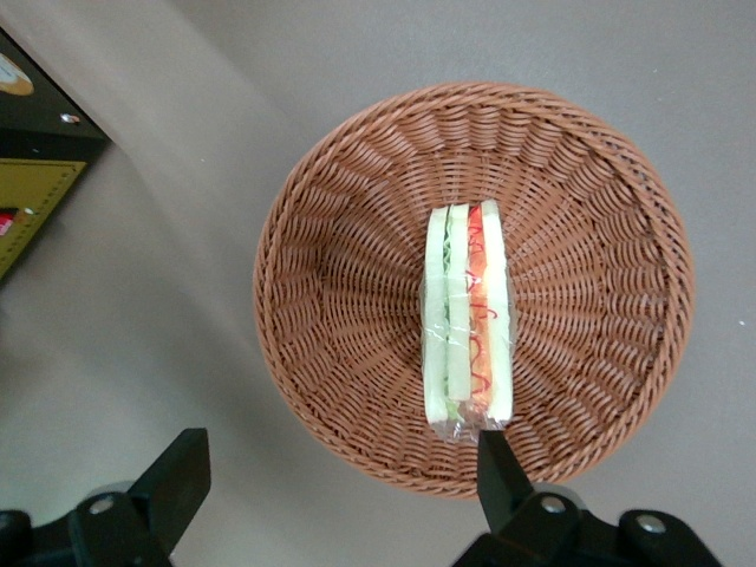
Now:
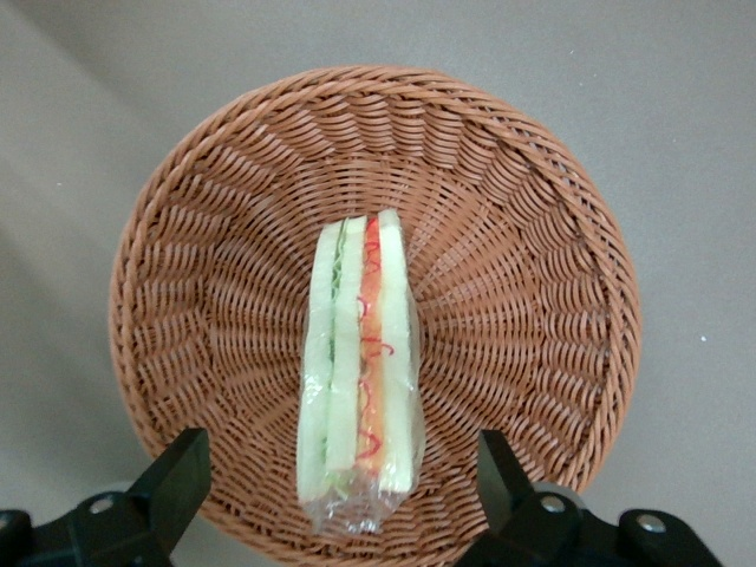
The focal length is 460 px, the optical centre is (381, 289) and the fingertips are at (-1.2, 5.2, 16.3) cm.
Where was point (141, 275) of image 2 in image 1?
[282, 242]
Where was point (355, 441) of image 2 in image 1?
[469, 380]
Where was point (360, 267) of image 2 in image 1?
[467, 247]
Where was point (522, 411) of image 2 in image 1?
[580, 373]
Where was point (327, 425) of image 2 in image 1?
[447, 368]
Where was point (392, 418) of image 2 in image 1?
[498, 365]
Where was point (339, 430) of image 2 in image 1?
[457, 372]
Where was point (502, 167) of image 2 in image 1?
[589, 170]
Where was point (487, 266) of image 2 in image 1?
[564, 251]
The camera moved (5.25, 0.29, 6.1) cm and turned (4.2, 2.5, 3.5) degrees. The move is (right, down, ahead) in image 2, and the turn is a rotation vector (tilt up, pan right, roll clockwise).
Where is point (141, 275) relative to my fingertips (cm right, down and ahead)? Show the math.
Match in image 1: (282, 242)
Lens distortion: small
With the camera's turn undone = (282, 242) rotated by (-4.2, -2.5, -3.5) degrees = (260, 282)
Shift in x = 260 - 141 = 119 px
Pixels from centre = 260 - 381 = -121 px
Depth = (focal length * move right - pixels from centre * move ahead) / shift = (460 * 5.25 - (-121) * 6.1) / 119 = (2415 - (-738.1)) / 119 = 3153.1 / 119 = 26.5 cm
Right of the camera = (x - centre x) * depth / focal length = (141 - 381) * 26.5 / 460 = -13.8 cm
Down from the camera = (y - centre y) * depth / focal length = (275 - 289) * 26.5 / 460 = -0.8 cm
From the fingertips = (right, down, depth) - fingertips = (-13.8, -0.8, 26.5) - (-1.2, 5.2, 16.3) = (-12.6, -6.0, 10.2) cm
Would the fingertips close on that exact spot? no
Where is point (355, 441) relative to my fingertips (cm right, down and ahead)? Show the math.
Match in image 1: (469, 380)
Lens distortion: small
With the camera's turn undone = (469, 380) rotated by (-4.2, -2.5, -3.5) degrees = (456, 410)
Shift in x = 456 - 355 = 101 px
Pixels from centre = 456 - 381 = 75 px
Depth = (focal length * move right - pixels from centre * move ahead) / shift = (460 * 5.25 - 75 * 6.1) / 101 = (2415 - 457.5) / 101 = 1957.5 / 101 = 19.4 cm
Right of the camera = (x - centre x) * depth / focal length = (355 - 381) * 19.4 / 460 = -1.1 cm
Down from the camera = (y - centre y) * depth / focal length = (441 - 289) * 19.4 / 460 = 6.4 cm
From the fingertips = (right, down, depth) - fingertips = (-1.1, 6.4, 19.4) - (-1.2, 5.2, 16.3) = (0.1, 1.2, 3.1) cm
Would the fingertips close on that exact spot? no
